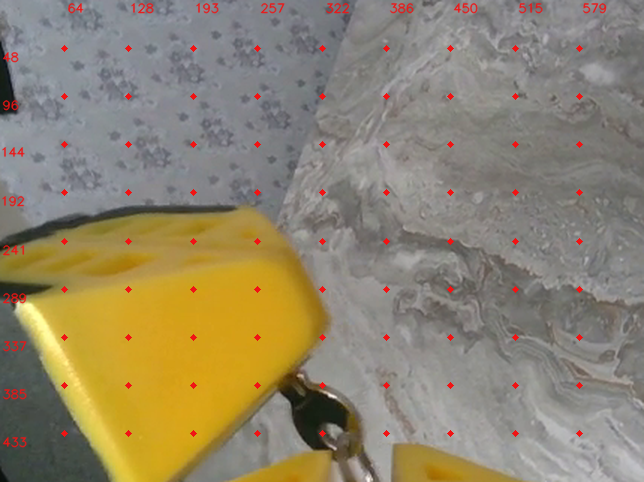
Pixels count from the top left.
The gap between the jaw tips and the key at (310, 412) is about 1.3 centimetres.
